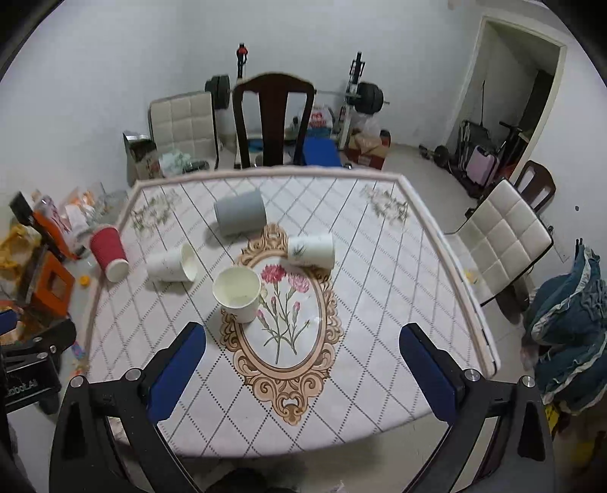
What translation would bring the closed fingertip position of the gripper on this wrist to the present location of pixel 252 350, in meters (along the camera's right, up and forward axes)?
(-0.083, -0.118, 0.233)

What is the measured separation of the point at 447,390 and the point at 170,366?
0.110 metres

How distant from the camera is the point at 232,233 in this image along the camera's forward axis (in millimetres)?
478

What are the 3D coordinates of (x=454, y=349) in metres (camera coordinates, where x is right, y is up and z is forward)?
(0.318, -0.191, 0.383)

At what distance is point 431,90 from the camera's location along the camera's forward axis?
185.8cm

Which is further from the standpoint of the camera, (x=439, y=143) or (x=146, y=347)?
(x=439, y=143)

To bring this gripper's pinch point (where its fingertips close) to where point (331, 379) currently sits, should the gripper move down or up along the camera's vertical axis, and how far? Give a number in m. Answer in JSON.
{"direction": "down", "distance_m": 0.163}

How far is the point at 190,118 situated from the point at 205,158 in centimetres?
26.9

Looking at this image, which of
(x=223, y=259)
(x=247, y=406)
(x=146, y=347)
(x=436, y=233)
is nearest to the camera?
(x=247, y=406)

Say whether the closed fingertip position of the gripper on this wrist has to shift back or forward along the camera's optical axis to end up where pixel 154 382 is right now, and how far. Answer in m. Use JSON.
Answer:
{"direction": "back", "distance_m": 0.063}

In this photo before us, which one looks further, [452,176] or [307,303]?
[452,176]

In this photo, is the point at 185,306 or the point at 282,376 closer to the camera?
the point at 282,376

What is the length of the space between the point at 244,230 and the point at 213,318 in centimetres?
19.7

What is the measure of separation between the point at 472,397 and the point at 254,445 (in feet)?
1.124

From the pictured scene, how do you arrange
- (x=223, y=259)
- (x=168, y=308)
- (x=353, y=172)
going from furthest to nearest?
(x=353, y=172) → (x=223, y=259) → (x=168, y=308)

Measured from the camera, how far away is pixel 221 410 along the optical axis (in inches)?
11.61

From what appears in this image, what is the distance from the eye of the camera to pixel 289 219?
0.550 meters

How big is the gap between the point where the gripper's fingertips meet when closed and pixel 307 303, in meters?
0.300

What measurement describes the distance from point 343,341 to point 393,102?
104.11 inches

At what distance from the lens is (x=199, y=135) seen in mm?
1132

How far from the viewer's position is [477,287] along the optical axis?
847 millimetres

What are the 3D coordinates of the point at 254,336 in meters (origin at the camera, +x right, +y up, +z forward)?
(-0.080, -0.134, 0.378)

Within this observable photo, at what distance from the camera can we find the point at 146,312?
14.64 inches

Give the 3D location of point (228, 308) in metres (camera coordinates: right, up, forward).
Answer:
(-0.105, -0.073, 0.319)

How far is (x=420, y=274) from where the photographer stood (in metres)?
0.490

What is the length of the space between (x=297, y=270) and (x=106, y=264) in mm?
409

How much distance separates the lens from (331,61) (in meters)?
1.618
